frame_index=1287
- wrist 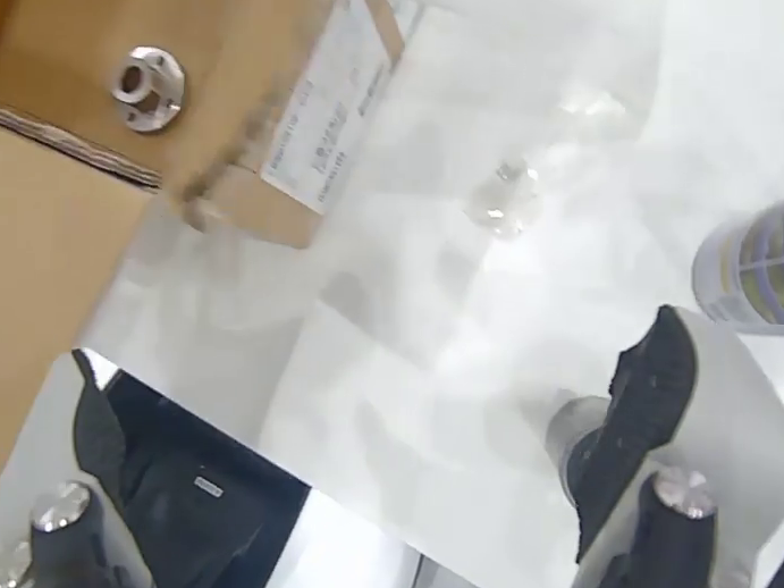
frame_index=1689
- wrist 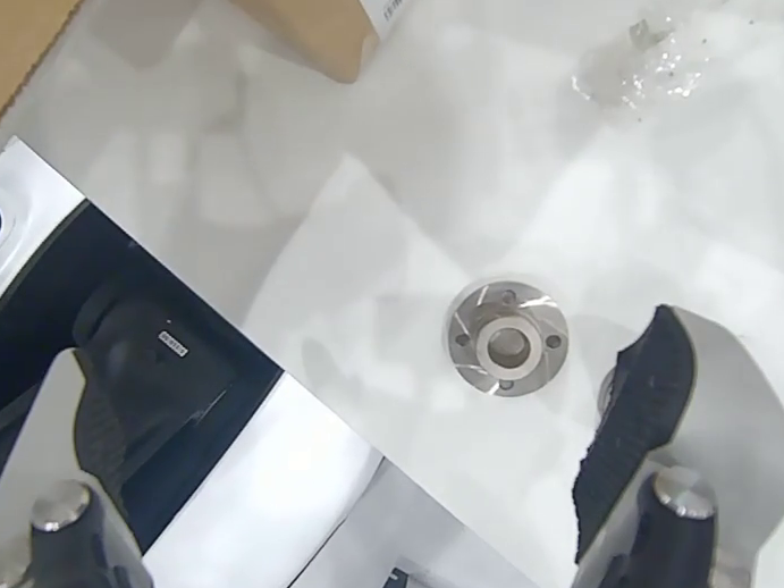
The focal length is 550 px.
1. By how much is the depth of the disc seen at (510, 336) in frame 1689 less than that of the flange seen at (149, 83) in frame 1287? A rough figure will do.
9 centimeters
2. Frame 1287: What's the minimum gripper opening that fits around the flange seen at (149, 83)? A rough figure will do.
5 centimeters
